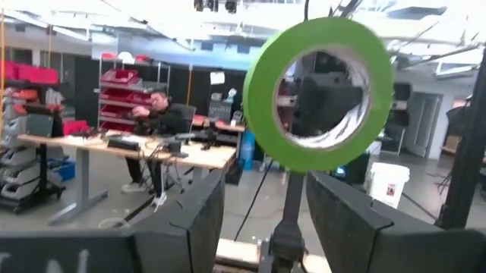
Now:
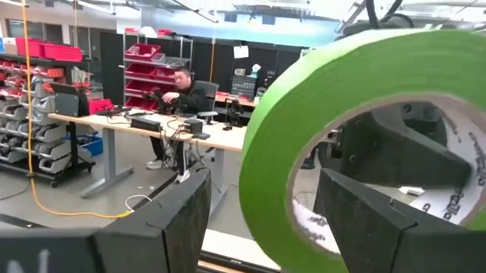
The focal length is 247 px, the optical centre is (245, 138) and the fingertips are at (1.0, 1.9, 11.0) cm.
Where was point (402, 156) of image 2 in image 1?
[333, 99]
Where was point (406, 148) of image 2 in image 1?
[334, 93]
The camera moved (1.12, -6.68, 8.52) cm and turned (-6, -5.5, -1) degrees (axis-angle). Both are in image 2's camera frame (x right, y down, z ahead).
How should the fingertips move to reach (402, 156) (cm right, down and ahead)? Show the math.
Same point in image 1: (333, 99)
Lens distortion: small
Corrected for the turn = (333, 99) rotated by (6, 5.5, 1) degrees = (364, 72)
Parallax in y = 72 − 156 = -84 px
Pixels from centre = 72 − 138 = -66 px
Depth = (focal length × move down − pixels from centre × move ahead) / parallax = (247 × (-6.68) − (-66) × 8.52) / (-84) = (-1649.96 − (-562.32)) / (-84) = -1087.64 / (-84) = 12.9 cm
Right of the camera = (x − centre x) × depth / focal length = (402 − 245) × 12.9 / 247 = 8.2 cm
Down from the camera = (y − centre y) × depth / focal length = (156 − 138) × 12.9 / 247 = 0.9 cm
From the fingertips = (right, down, depth) − fingertips = (8.2, 0.9, 12.9) − (1.0, 1.9, 11.0) = (7.2, -1.0, 1.9) cm
Is that point where the fingertips would close? no
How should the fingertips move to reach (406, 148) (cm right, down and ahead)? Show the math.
Same point in image 1: (334, 93)
Lens distortion: small
Corrected for the turn = (334, 93) rotated by (6, 5.5, 1) degrees = (366, 65)
Parallax in y = 65 − 148 = -83 px
Pixels from centre = 65 − 138 = -73 px
Depth = (focal length × move down − pixels from centre × move ahead) / parallax = (247 × (-6.68) − (-73) × 8.52) / (-83) = (-1649.96 − (-621.96)) / (-83) = -1028 / (-83) = 12.4 cm
Right of the camera = (x − centre x) × depth / focal length = (406 − 245) × 12.4 / 247 = 8.1 cm
Down from the camera = (y − centre y) × depth / focal length = (148 − 138) × 12.4 / 247 = 0.5 cm
From the fingertips = (right, down, depth) − fingertips = (8.1, 0.5, 12.4) − (1.0, 1.9, 11.0) = (7.1, -1.4, 1.4) cm
Is that point where the fingertips would close? no
